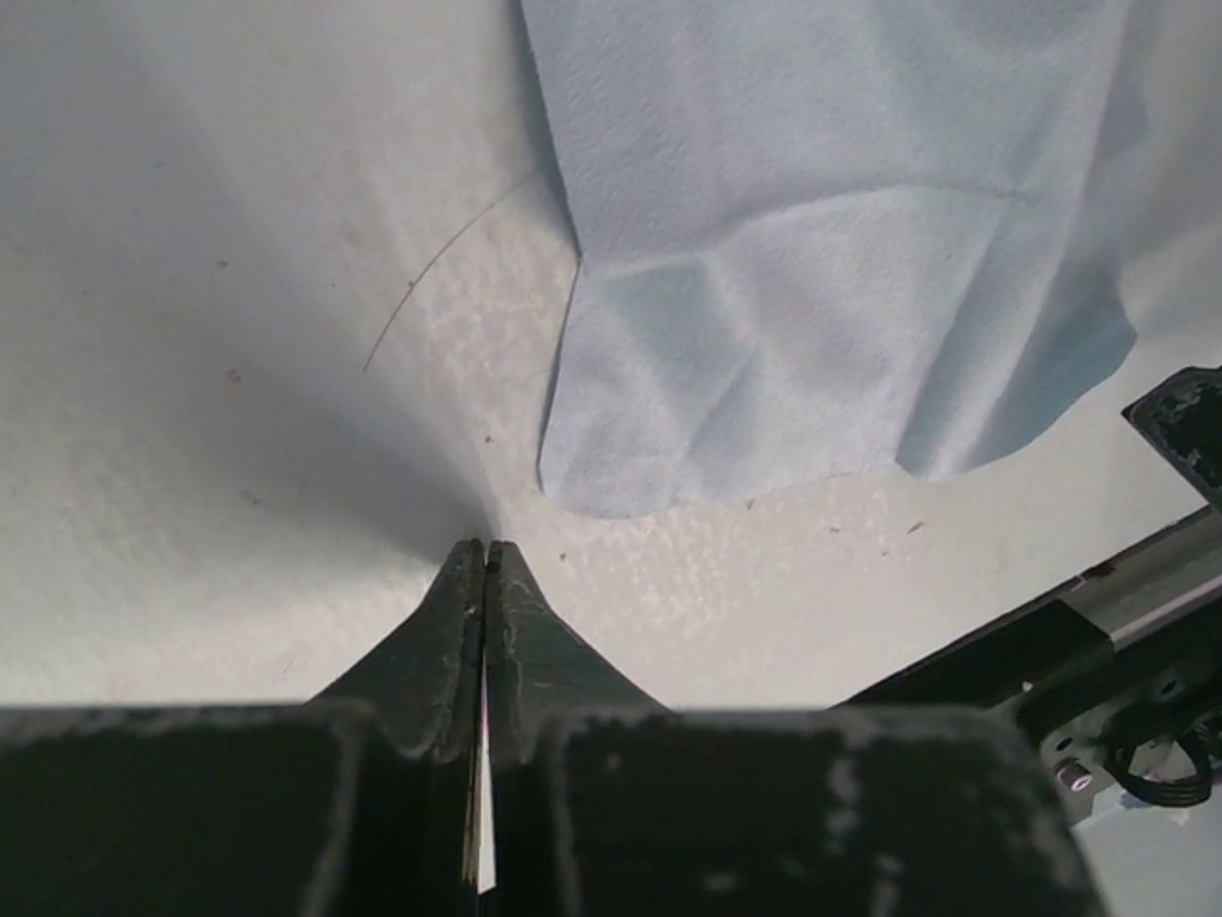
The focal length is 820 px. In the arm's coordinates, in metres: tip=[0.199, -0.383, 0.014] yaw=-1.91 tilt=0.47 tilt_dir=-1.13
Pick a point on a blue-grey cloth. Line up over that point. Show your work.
Blue-grey cloth: at (846, 170)
Where the gripper would land: (480, 548)
Offset right in the image ≈ 0.064 m
Offset up in the image ≈ 0.064 m
Image right, in the arm's axes = (cos(yaw), sin(yaw)) = (cos(-1.91), sin(-1.91)) = (-0.333, -0.943)
Image up, in the arm's axes = (-sin(yaw), cos(yaw)) = (0.943, -0.333)
Move = offset right × image right + offset up × image up = 0.064 × (-0.333, -0.943) + 0.064 × (0.943, -0.333) = (0.039, -0.082) m
New position = tip + move = (0.199, -0.383) + (0.039, -0.082) = (0.238, -0.465) m
Distance to move = √(0.039² + (-0.082)²) = 0.091 m
Lined up before moving (within 0.02 m)? 0.091 ≥ 0.02, so no
